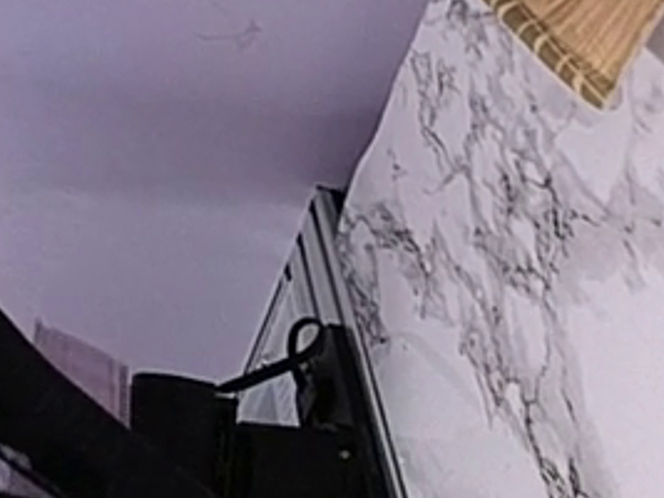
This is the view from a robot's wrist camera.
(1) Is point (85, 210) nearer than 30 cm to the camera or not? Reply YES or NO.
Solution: NO
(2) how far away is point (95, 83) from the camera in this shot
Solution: 52.5 cm
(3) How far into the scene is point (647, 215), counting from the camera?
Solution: 27.1 cm
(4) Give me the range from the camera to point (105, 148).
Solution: 55.8 cm
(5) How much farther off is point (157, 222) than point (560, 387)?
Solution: 30.5 cm
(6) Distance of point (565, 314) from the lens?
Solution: 30.6 cm
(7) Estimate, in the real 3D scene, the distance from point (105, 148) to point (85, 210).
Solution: 5.6 cm
